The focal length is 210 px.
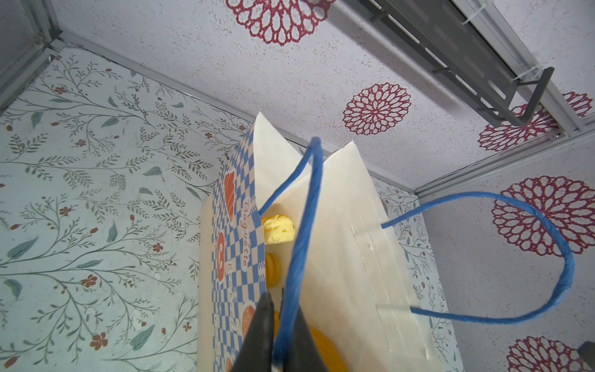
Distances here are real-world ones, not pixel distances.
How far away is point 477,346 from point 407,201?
437mm

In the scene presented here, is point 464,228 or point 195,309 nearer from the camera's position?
point 195,309

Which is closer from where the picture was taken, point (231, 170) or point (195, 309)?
point (231, 170)

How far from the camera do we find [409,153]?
0.689 m

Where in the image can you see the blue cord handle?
(307, 225)

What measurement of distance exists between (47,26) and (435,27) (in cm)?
70.2

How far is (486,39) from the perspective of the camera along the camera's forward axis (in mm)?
364

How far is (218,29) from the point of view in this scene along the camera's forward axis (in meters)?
0.413

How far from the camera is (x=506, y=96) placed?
41.5 cm

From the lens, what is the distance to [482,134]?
602 millimetres

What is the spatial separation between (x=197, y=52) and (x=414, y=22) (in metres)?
0.406

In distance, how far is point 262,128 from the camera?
197 mm

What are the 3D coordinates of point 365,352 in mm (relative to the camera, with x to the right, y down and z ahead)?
(89, 164, 216)

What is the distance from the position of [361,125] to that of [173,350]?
2.067 ft

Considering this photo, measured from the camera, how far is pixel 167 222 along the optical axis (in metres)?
0.369

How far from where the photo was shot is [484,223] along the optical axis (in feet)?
2.234

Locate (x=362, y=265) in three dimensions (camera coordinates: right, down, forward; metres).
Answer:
(0.091, 0.084, 0.229)

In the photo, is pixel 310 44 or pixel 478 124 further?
pixel 478 124
